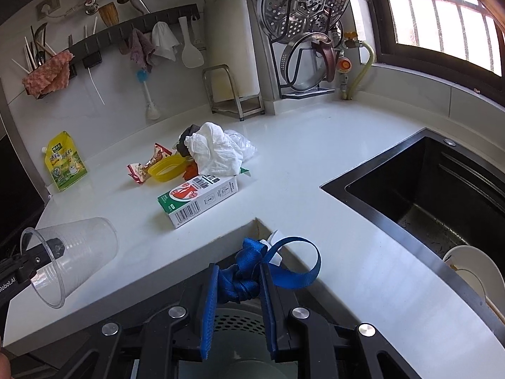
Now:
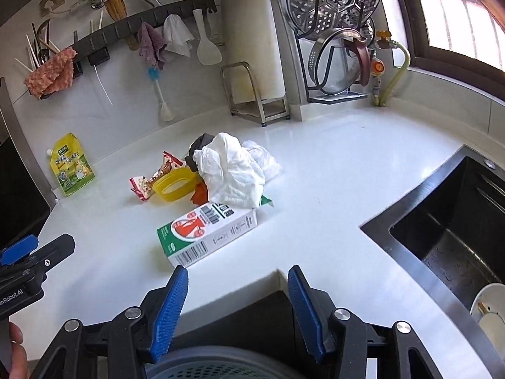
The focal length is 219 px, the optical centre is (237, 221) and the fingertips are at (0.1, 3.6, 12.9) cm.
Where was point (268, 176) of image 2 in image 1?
[245, 155]
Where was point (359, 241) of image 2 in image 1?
[321, 196]
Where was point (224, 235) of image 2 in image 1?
[213, 196]
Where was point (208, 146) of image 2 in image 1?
[197, 132]
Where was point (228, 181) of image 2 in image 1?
[214, 157]
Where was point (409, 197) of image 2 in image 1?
[366, 166]
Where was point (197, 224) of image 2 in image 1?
[191, 190]
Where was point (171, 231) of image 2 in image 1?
[170, 197]
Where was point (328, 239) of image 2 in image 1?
[295, 197]
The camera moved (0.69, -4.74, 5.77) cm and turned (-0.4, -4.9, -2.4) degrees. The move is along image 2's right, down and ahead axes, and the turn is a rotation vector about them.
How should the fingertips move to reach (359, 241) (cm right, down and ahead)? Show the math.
In image 1: (321, 196)
Lens distortion: too large to triangulate
Depth ≈ 18.8 cm
Right of the camera ≈ 11.8 cm
Down from the camera ≈ 1.9 cm
Offset = (right, down, depth) - fingertips = (11.8, 1.9, 18.8) - (0.1, 3.6, 12.9) = (11.7, -1.7, 5.9) cm
Between the fingers? no
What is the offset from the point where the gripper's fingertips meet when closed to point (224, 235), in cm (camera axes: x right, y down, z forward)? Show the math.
In image 1: (213, 196)
Lens distortion: small
With the camera's turn undone = (213, 196) rotated by (0.4, 4.9, 2.4) degrees = (233, 194)
Disparity in y = 194 - 235 = -41 px
Pixels from centre = 194 - 221 = -27 px
Depth = (focal length × move down - pixels from centre × move ahead) / disparity = (219 × (-4.74) - (-27) × 5.77) / (-41) = (-1038.06 - (-155.79)) / (-41) = -882.27 / (-41) = 21.5 cm
Right of the camera = (x - centre x) × depth / focal length = (224 - 237) × 21.5 / 219 = -1.3 cm
Down from the camera = (y - centre y) × depth / focal length = (235 - 221) × 21.5 / 219 = 1.4 cm
Offset = (right, down, depth) - fingertips = (-1.3, 1.4, 21.5) - (0.1, 3.6, 12.9) = (-1.4, -2.2, 8.6) cm
Between the fingers? no
